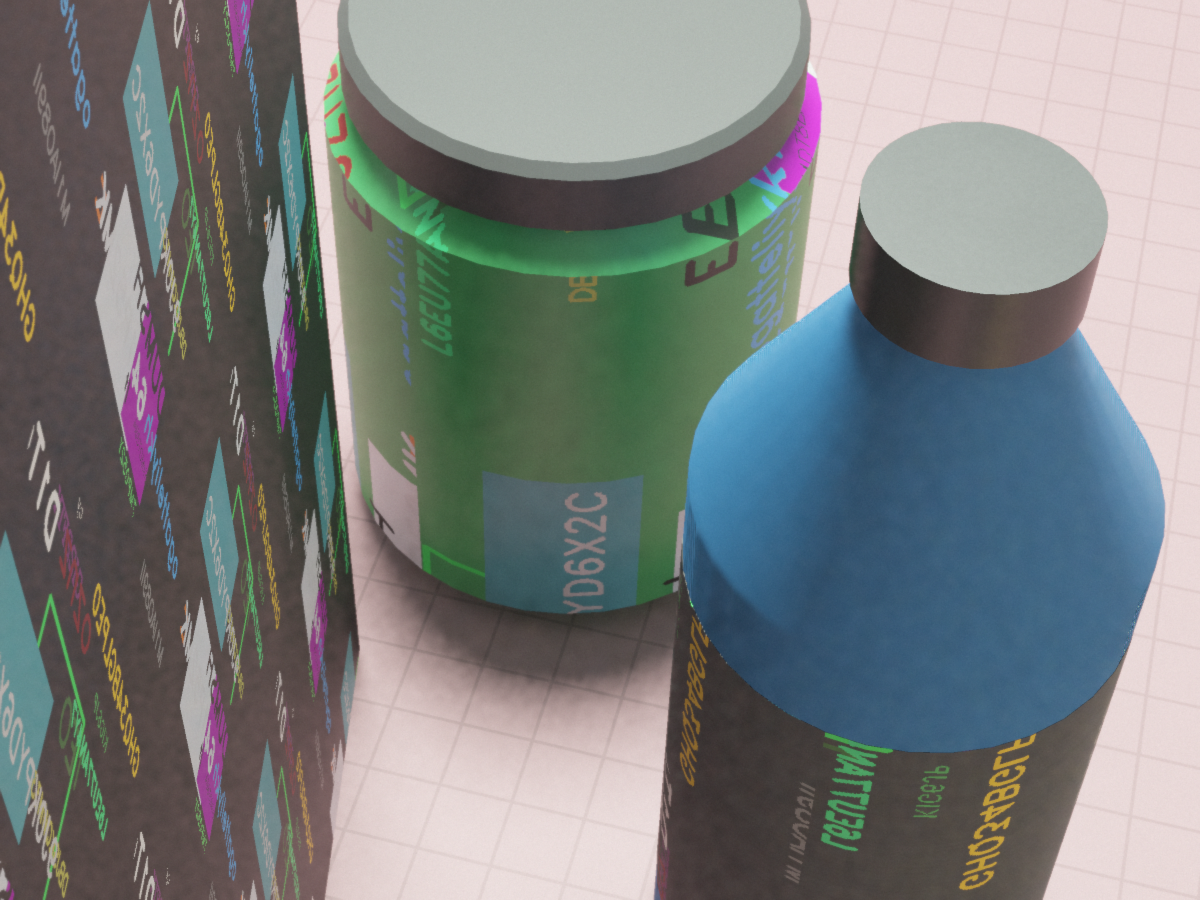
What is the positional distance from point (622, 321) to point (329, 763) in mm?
95

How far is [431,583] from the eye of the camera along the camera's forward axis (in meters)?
0.458

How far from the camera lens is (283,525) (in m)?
0.339

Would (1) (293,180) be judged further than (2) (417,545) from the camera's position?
No

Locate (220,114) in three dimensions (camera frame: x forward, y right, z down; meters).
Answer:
(0.272, -0.045, -0.039)

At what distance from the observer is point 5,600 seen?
0.189 meters

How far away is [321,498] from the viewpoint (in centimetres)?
37.9

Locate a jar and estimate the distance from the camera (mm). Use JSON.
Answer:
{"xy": [559, 269], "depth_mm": 376}

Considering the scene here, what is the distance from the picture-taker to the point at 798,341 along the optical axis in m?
0.306

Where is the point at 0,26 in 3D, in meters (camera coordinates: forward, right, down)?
(0.179, -0.046, -0.033)

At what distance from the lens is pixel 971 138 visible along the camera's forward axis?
287mm

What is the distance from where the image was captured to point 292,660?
1.166ft

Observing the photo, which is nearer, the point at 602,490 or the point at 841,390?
the point at 841,390

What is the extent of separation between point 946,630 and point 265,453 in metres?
0.096

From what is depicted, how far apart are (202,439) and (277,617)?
2.79 inches

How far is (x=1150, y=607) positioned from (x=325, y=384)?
7.04 inches

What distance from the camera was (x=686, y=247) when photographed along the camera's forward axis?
1.242 ft

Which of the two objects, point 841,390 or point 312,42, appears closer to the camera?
point 841,390
